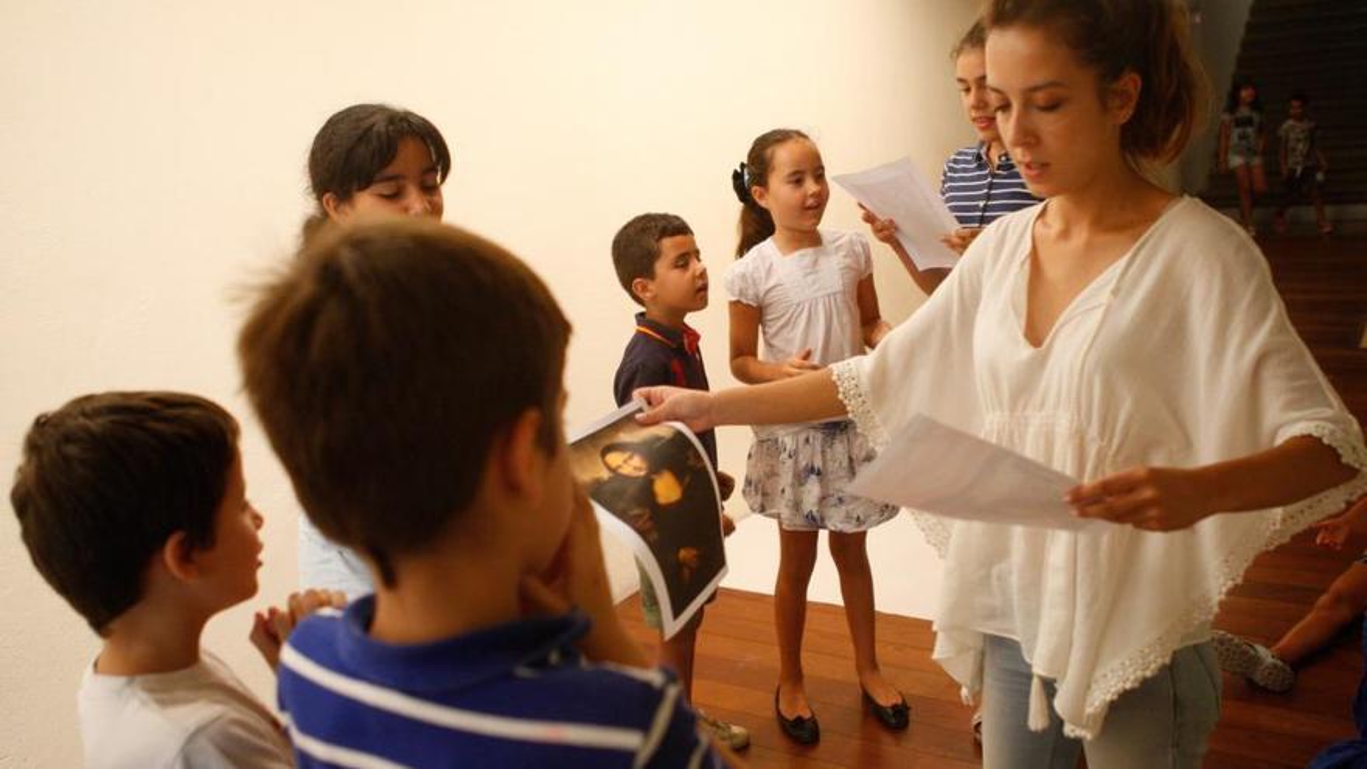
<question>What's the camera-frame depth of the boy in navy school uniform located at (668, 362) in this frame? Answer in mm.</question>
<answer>roughly 2737 mm</answer>
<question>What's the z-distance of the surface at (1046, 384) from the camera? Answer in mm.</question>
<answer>roughly 1842 mm</answer>
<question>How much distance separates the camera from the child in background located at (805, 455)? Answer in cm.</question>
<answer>roughly 304.4 cm</answer>
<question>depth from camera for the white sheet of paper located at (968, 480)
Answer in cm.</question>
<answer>roughly 168.5 cm</answer>
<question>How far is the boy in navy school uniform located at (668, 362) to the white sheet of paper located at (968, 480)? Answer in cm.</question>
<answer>roughly 112.3 cm</answer>
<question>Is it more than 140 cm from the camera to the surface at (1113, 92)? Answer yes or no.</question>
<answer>yes</answer>
